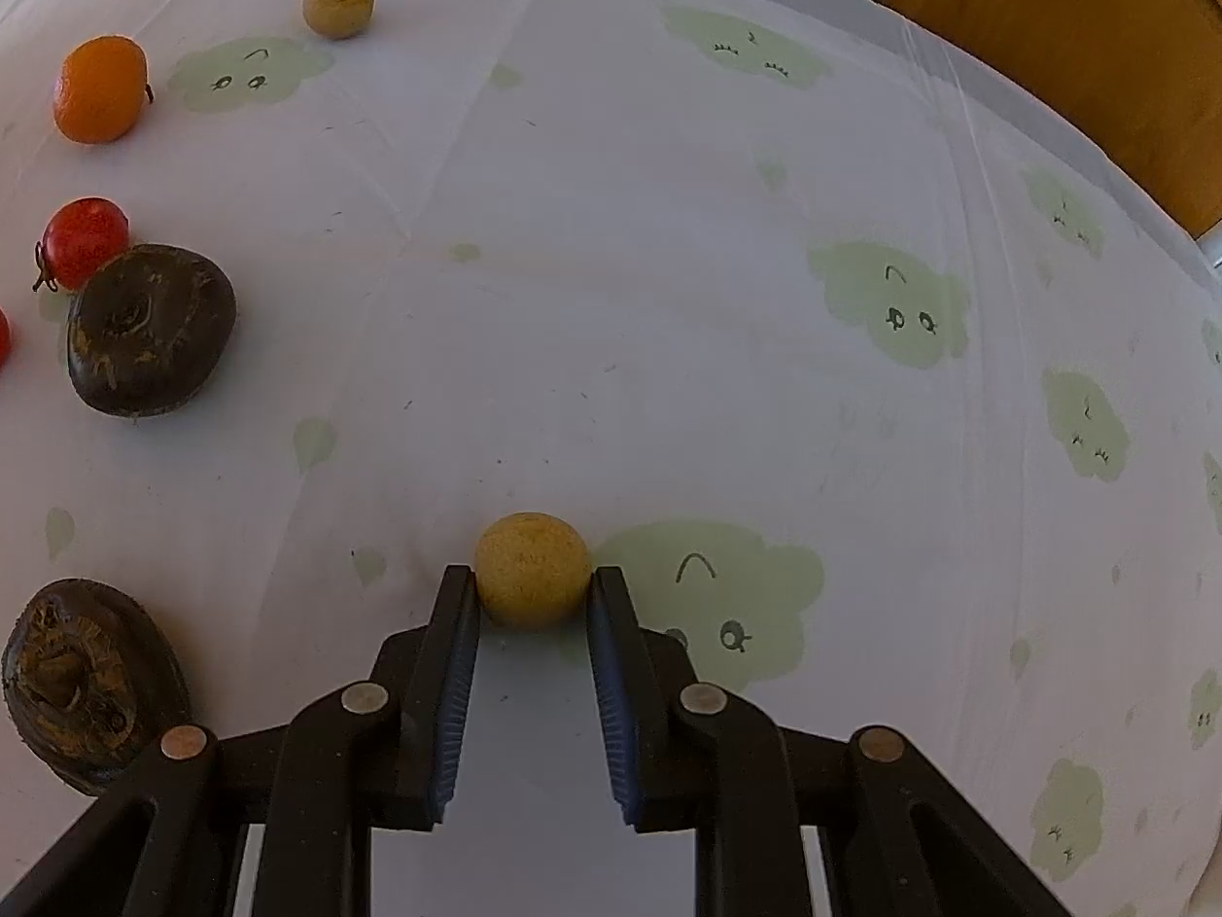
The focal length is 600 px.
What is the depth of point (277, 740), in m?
0.07
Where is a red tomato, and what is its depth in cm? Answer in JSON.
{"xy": [87, 230], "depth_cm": 12.4}
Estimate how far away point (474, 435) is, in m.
0.13
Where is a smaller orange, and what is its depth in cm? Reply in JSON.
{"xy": [104, 82], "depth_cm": 13.2}
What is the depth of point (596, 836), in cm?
10.8
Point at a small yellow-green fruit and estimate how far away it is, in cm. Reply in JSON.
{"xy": [531, 560], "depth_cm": 11.0}
